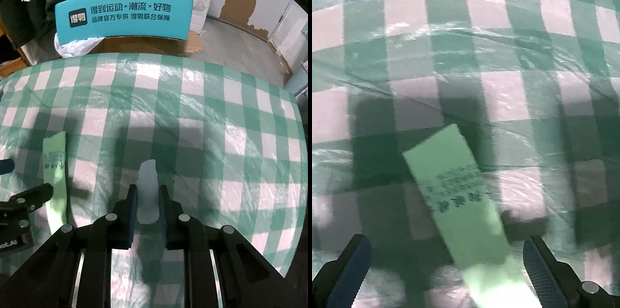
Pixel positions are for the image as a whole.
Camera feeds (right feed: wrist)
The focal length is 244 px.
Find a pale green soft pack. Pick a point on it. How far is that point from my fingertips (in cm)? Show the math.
Where the fingertips would meet: at (445, 235), depth ~ 13.1 cm
Pale green soft pack: at (471, 234), depth ~ 14.1 cm
Ahead = object depth - fingertip depth = 14.1 - 13.1 = 1.0 cm
Right of the fingertips ~ 1.5 cm
Down from the fingertips ~ 0.2 cm
Distance = sqrt(ahead**2 + right**2 + down**2) = sqrt(1.0**2 + 1.5**2 + 0.2**2) = 1.8 cm
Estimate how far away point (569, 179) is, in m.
0.158
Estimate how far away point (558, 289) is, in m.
0.071
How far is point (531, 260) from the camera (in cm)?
10.0
